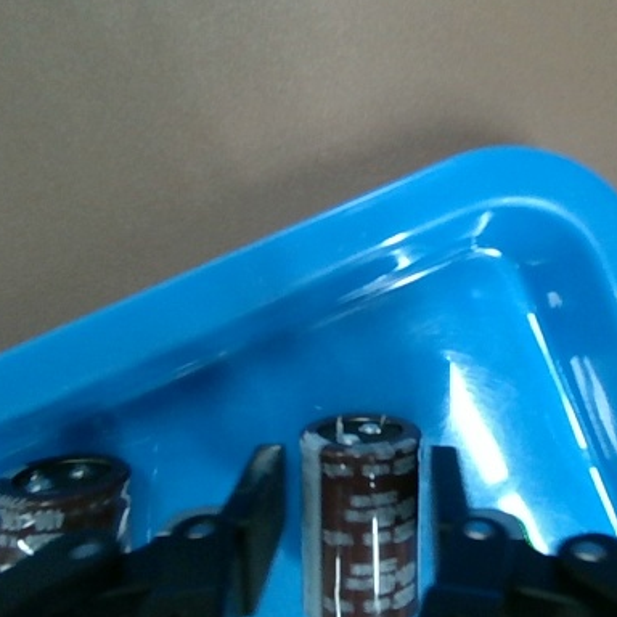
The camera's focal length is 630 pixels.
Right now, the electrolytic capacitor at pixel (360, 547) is 1.1 inches from the gripper tips.
